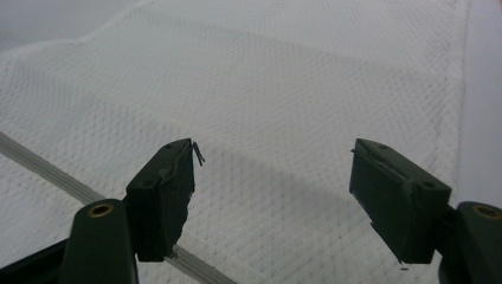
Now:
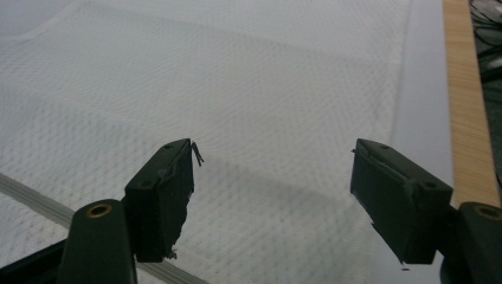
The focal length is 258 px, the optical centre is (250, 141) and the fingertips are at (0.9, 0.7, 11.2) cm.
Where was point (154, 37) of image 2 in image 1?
[201, 43]
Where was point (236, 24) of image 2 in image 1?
[283, 33]
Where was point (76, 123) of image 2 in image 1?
[127, 122]
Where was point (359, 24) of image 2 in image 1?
[412, 36]
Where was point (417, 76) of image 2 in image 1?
[482, 92]
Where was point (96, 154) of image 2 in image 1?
[147, 154]
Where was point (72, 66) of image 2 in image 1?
[123, 68]
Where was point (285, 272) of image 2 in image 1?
out of view
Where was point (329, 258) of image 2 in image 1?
out of view
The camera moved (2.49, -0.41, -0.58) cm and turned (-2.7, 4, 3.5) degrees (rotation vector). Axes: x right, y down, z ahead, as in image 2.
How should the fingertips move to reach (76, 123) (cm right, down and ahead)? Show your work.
Same point in image 1: (127, 122)
Lens distortion: small
Without the rotation = (127, 122) rotated by (2.7, -4, -3.5) degrees = (102, 117)
Disparity in x = 102 − 76 = 26 px
Pixels from centre = 102 − 250 = -148 px
Depth = (focal length × move right − pixels from centre × move ahead) / disparity = (258 × 2.49 − (-148) × (-0.58)) / 26 = (642.42 − 85.84) / 26 = 556.58 / 26 = 21.4 cm
Right of the camera ≈ -14.6 cm
Down from the camera ≈ -1.5 cm
From the fingertips = (right, down, depth) − fingertips = (-14.6, -1.5, 21.4) − (0.9, 0.7, 11.2) = (-15.5, -2.2, 10.2) cm
Between the fingers? no
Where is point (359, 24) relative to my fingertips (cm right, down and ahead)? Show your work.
Same point in image 1: (412, 36)
Lens distortion: small
Without the rotation = (412, 36) rotated by (2.7, -4, -3.5) degrees = (384, 17)
Disparity in x = 384 − 359 = 25 px
Pixels from centre = 384 − 250 = 134 px
Depth = (focal length × move right − pixels from centre × move ahead) / disparity = (258 × 2.49 − 134 × (-0.58)) / 25 = (642.42 − (-77.72)) / 25 = 720.14 / 25 = 28.8 cm
Right of the camera = (x − centre x) × depth / focal length = (359 − 250) × 28.8 / 258 = 12.2 cm
Down from the camera = (y − centre y) × depth / focal length = (24 − 141) × 28.8 / 258 = -13.1 cm
From the fingertips = (right, down, depth) − fingertips = (12.2, -13.1, 28.8) − (0.9, 0.7, 11.2) = (11.3, -13.8, 17.6) cm
Between the fingers? no
